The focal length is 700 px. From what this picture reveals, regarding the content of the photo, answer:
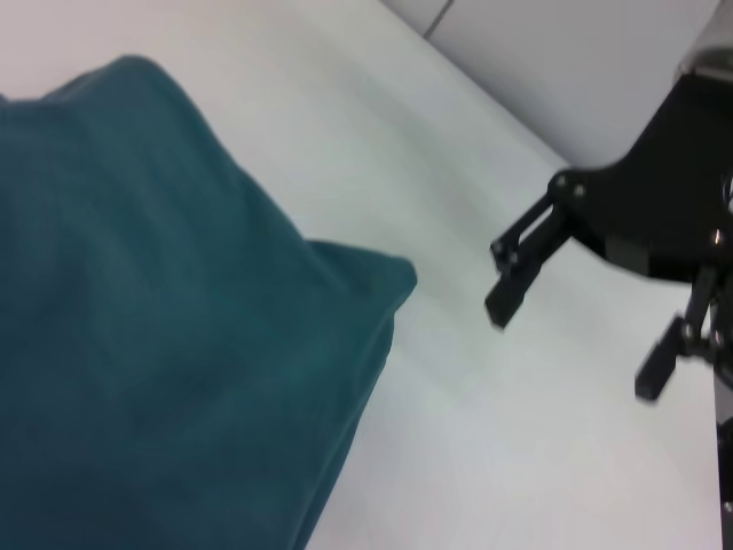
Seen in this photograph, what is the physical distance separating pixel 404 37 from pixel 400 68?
0.072 metres

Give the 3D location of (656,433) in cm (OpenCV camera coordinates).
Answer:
(21.1, 11.0, 50.0)

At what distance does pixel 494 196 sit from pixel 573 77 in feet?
0.608

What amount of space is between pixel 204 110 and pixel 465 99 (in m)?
0.338

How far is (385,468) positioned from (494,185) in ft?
1.130

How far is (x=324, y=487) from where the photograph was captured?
1.034 feet

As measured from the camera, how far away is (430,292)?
0.456 meters

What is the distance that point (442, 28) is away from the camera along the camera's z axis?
72.5 centimetres

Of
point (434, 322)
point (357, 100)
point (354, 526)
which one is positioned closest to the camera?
point (354, 526)

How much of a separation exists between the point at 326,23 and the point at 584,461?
43.5 cm

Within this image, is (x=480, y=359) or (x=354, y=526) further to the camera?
(x=480, y=359)

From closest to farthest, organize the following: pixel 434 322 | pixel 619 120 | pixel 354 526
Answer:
pixel 354 526, pixel 434 322, pixel 619 120

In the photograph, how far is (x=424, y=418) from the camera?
377 mm

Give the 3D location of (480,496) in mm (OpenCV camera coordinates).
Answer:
(63, 113, 364)

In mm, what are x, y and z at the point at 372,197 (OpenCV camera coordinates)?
(10, -58, 493)

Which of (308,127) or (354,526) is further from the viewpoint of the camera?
(308,127)

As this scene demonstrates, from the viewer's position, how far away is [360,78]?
605 mm

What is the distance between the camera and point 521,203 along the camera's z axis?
620 mm

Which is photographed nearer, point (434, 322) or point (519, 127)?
point (434, 322)

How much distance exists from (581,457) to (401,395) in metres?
0.136

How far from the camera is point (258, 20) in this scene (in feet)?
1.871

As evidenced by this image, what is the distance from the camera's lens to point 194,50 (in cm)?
48.8

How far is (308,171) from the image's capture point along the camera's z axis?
1.542 ft
